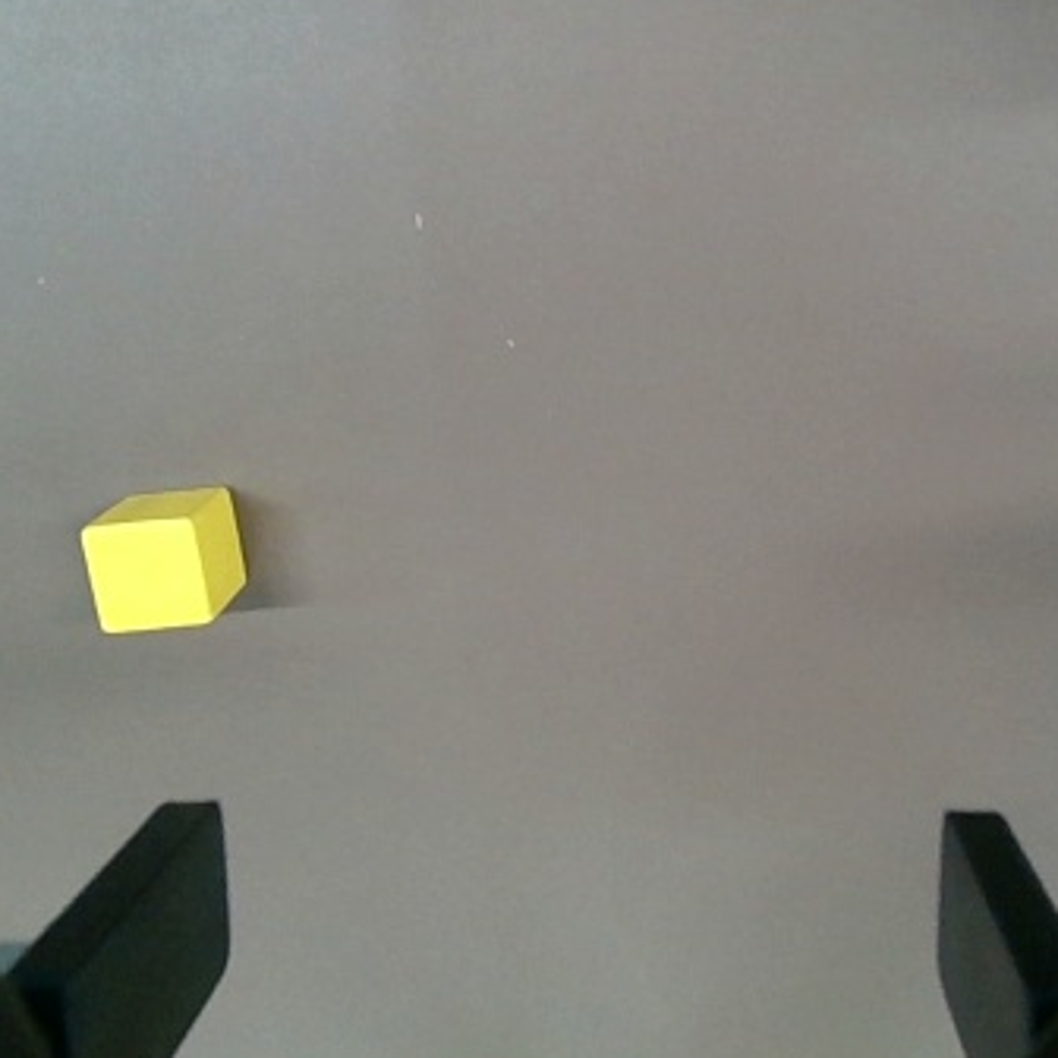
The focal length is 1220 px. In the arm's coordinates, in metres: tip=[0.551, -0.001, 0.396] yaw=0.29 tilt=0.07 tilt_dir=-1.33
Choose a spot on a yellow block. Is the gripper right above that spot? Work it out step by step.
Yellow block: at (168, 568)
Spot straight below the gripper: (645, 367)
Error right in the picture ≈ -0.204 m
Error up in the picture ≈ -0.077 m
Picture right, in the arm's axes = (cos(yaw), sin(yaw)) = (cos(0.29), sin(0.29)) = (0.958, 0.286)
Picture up, in the arm's axes = (-sin(yaw), cos(yaw)) = (-0.286, 0.958)
Move = error right × picture right + error up × picture up = -0.204 × (0.958, 0.286) + (-0.077) × (-0.286, 0.958) = (-0.173, -0.132) m
Target = tip + move = (0.551, -0.001) + (-0.173, -0.132) = (0.378, -0.133) m
Distance to move = √((-0.173)² + (-0.132)²) = 0.218 m
Lined up (within 0.02 m)? 0.218 ≥ 0.02, so no
